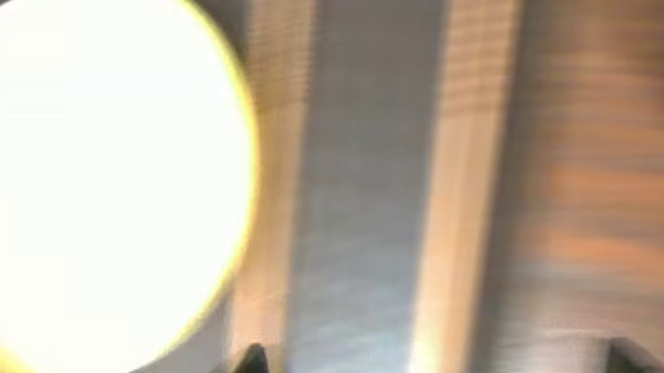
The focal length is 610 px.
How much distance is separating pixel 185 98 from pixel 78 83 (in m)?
0.065

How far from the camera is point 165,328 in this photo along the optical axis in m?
0.287

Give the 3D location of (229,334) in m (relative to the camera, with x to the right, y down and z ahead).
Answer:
(-0.044, 0.065, 0.281)

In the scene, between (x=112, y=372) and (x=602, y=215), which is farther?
(x=112, y=372)

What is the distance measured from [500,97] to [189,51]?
5.72 inches

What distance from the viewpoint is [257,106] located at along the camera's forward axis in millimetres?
279

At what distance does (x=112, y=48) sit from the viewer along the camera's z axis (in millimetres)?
308

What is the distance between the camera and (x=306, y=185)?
0.267 metres

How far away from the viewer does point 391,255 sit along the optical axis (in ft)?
0.820

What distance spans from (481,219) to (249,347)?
4.61 inches

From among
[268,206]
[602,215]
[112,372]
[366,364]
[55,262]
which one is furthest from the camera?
[55,262]

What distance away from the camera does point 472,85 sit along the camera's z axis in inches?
9.29

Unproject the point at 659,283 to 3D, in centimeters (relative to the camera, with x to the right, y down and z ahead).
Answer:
(11.8, 3.5, 20.7)

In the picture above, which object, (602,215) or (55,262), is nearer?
(602,215)

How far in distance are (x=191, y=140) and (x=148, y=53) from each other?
1.87 inches

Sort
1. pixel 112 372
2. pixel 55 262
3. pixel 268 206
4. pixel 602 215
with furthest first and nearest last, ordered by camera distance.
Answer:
1. pixel 55 262
2. pixel 112 372
3. pixel 268 206
4. pixel 602 215

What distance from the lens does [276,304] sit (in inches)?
10.68

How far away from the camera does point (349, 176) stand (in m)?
0.259

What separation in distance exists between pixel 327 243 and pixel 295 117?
0.185ft

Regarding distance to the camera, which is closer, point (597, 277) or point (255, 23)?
point (597, 277)

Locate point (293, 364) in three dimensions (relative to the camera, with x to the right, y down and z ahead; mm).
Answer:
(-15, 76, 267)

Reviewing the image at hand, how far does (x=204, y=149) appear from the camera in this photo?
0.286 meters

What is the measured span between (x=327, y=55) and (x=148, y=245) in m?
0.122
